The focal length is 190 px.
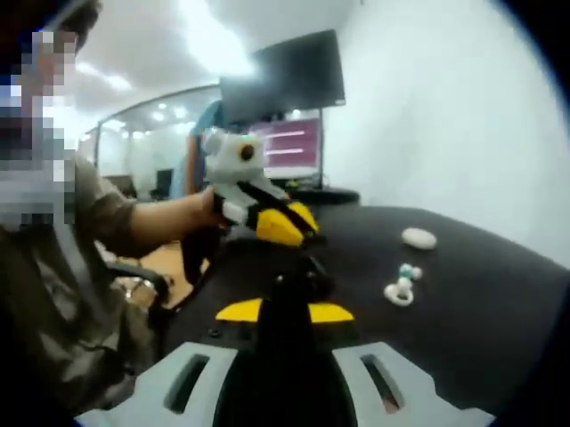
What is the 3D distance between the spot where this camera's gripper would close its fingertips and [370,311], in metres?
0.06

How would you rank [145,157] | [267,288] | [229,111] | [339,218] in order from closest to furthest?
1. [267,288]
2. [339,218]
3. [229,111]
4. [145,157]

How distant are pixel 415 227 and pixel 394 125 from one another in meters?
0.73

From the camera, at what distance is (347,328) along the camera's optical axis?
0.221 feet

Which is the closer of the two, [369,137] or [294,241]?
[294,241]

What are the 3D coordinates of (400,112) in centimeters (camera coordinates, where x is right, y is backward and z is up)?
(59.1, -73.6, 52.4)

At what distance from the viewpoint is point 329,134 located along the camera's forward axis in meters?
2.00

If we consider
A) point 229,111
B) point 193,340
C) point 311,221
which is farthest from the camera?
point 229,111

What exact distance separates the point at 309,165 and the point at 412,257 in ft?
1.85

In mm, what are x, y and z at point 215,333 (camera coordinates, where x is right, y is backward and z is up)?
(-30, -66, -52)

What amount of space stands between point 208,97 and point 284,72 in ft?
8.14

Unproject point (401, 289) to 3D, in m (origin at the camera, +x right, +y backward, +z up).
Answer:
(0.104, -0.137, -0.068)

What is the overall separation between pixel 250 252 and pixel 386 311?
0.19 metres

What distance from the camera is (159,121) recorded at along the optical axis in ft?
7.99

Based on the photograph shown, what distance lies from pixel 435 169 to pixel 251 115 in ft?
2.76

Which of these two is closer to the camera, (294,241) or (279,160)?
(294,241)

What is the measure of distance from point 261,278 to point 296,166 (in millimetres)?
620

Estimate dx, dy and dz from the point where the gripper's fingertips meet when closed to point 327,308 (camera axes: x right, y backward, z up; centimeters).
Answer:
(1.1, 3.9, 0.6)

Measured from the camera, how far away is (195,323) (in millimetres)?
112

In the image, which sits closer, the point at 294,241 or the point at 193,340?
the point at 193,340

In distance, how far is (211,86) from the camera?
2.35 m

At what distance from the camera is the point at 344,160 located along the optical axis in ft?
5.33

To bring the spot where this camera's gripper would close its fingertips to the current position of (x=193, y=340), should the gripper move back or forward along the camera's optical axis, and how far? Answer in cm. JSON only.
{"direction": "back", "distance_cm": 3.2}

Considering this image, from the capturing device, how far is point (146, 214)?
27.7 centimetres

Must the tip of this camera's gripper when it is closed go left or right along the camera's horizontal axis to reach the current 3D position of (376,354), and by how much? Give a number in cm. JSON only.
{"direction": "right", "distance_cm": 2.1}

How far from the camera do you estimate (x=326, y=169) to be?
219.1 centimetres

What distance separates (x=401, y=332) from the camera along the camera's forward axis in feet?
0.32
